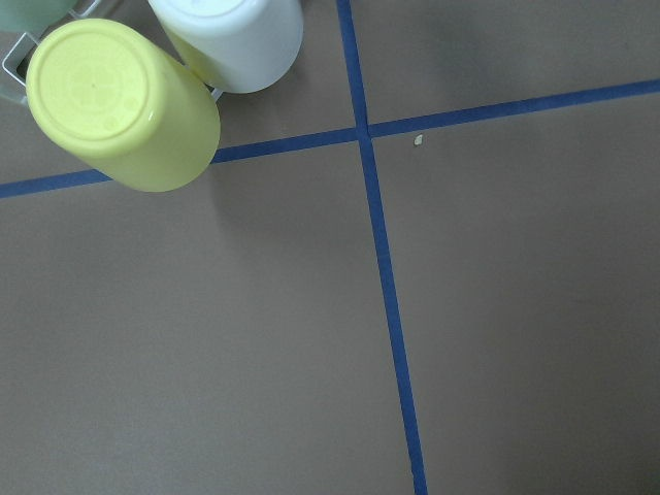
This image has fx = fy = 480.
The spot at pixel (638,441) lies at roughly 37.3 cm from the camera.
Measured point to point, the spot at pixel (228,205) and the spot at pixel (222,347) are 10.6 cm apart.
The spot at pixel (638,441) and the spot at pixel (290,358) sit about 28.0 cm from each other.
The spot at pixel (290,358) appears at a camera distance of 36.3 cm.
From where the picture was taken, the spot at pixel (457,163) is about 35.9 cm away.
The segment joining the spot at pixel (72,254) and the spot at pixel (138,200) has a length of 6.3 cm.
